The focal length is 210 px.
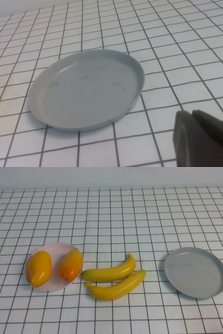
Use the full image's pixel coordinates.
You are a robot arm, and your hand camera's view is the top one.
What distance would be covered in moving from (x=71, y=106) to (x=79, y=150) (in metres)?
0.086

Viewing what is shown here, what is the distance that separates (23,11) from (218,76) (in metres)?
0.734

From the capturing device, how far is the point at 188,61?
386mm

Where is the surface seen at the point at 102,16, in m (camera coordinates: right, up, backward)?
(-0.024, 0.210, -0.624)

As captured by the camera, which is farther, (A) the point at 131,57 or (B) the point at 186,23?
(B) the point at 186,23

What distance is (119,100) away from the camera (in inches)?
13.23

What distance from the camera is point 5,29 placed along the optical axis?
701 millimetres

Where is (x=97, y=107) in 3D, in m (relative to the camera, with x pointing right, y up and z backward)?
(-0.022, -0.031, -0.334)

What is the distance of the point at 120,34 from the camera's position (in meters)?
0.517

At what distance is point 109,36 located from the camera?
0.520 m

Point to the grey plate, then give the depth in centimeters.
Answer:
[87,90], 37.0 centimeters

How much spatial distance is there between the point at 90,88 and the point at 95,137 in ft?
0.350

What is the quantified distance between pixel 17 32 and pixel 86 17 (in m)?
0.220

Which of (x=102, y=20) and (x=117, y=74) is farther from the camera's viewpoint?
(x=102, y=20)

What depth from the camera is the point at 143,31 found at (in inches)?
19.90

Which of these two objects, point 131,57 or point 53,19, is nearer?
point 131,57

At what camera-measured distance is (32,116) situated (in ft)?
1.154

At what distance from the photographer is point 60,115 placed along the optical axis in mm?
335
